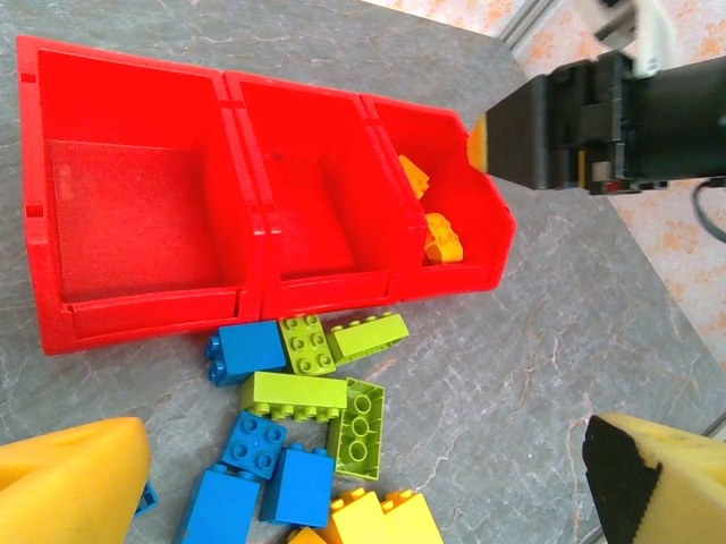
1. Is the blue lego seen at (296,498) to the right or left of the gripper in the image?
left
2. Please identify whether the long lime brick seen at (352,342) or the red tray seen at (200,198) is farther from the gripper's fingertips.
the red tray
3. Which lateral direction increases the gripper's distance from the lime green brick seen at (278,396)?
right
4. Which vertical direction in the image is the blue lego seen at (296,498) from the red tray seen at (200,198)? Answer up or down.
down
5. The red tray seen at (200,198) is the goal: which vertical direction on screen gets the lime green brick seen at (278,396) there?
up
